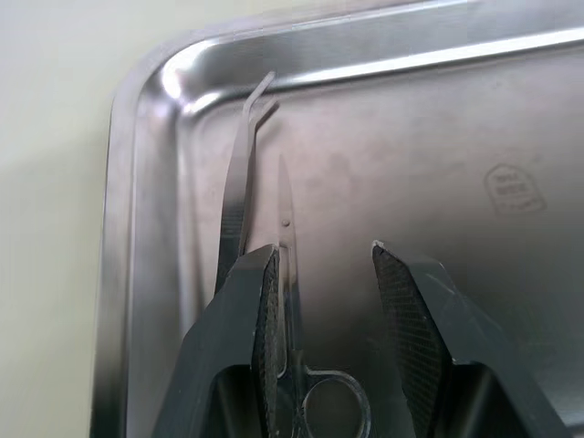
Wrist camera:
Question: How do pixel x=398, y=229 and pixel x=157, y=55 compare, which is closer to the camera?
Answer: Pixel x=398, y=229.

Question: Estimate how far from the lens pixel x=500, y=87 is.
Answer: 157 mm.

Question: What's the additional depth of pixel x=449, y=165 compared with pixel x=114, y=230?
Answer: 31 mm.

Question: Taking pixel x=206, y=277 as the reference, how far behind it is pixel x=182, y=73 in depth?
Answer: 26 mm.

